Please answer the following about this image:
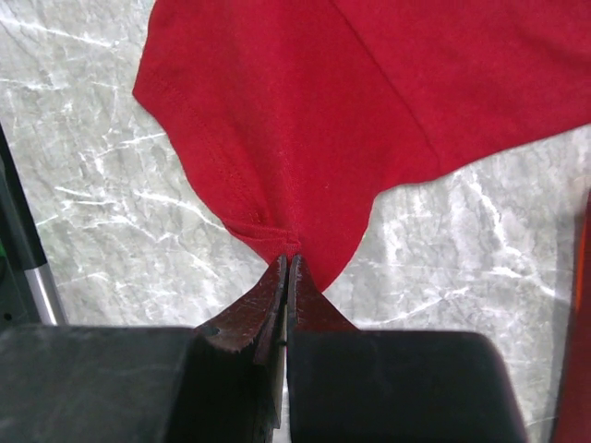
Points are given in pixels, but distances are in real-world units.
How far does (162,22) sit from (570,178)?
10.86 inches

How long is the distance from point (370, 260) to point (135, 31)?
0.697ft

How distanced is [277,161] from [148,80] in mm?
99

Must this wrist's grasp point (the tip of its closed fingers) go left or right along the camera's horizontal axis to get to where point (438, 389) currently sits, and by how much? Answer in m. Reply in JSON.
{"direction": "right", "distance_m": 0.017}

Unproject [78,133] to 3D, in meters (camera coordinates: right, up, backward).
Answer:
(-0.149, 0.057, -0.239)

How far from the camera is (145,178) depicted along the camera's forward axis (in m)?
0.245

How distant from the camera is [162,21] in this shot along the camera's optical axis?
21.2cm

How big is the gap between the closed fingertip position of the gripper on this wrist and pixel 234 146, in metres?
0.097

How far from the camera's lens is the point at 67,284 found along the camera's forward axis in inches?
10.45

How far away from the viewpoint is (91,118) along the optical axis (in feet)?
0.775

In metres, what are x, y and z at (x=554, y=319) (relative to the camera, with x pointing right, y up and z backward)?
(0.184, -0.073, -0.262)

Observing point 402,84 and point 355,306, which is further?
point 355,306

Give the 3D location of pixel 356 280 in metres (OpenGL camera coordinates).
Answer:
(0.038, -0.043, -0.259)

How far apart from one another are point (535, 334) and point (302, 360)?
11.78 inches

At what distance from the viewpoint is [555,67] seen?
219 millimetres

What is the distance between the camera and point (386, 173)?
0.753 feet

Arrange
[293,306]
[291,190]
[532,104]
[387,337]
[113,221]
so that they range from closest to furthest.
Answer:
1. [387,337]
2. [293,306]
3. [291,190]
4. [532,104]
5. [113,221]

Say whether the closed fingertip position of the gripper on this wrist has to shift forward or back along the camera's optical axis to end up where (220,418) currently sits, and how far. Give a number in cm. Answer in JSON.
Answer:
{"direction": "back", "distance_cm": 10.4}

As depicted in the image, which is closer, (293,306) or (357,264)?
(293,306)

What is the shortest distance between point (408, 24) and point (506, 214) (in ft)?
0.455

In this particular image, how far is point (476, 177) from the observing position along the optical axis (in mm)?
239

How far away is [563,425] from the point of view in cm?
27.5

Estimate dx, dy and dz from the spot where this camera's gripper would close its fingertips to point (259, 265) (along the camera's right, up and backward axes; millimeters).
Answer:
(-25, -14, -108)

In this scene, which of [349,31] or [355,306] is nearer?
[349,31]

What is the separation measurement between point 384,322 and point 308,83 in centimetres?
17.4

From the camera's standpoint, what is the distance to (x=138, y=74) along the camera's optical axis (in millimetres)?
224

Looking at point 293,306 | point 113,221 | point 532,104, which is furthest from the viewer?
point 113,221
